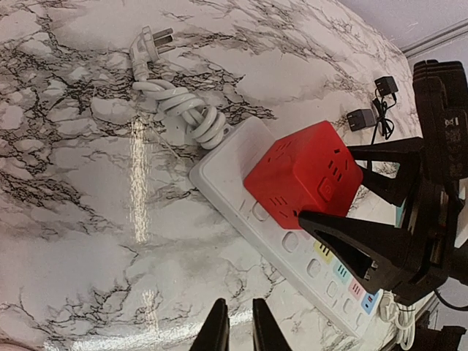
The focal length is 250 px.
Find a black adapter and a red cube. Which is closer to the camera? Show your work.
Black adapter: pixel (360, 120), depth ≈ 31.4 cm
Red cube: pixel (309, 172), depth ≈ 15.4 cm
Compare the depths: 15.4 < 31.4
Closer: red cube
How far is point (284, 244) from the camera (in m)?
0.208
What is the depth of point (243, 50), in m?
0.254
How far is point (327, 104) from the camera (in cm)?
31.2
